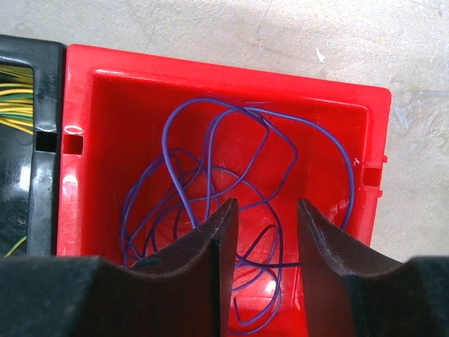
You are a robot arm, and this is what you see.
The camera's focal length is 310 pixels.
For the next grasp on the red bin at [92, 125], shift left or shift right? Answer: Left.
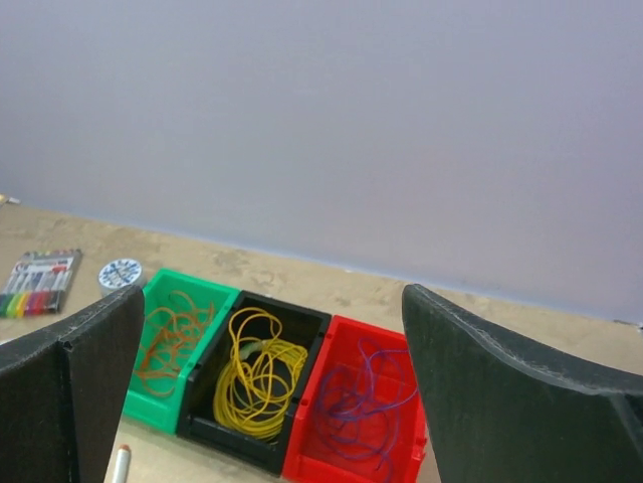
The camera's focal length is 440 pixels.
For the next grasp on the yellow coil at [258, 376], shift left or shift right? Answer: Left.
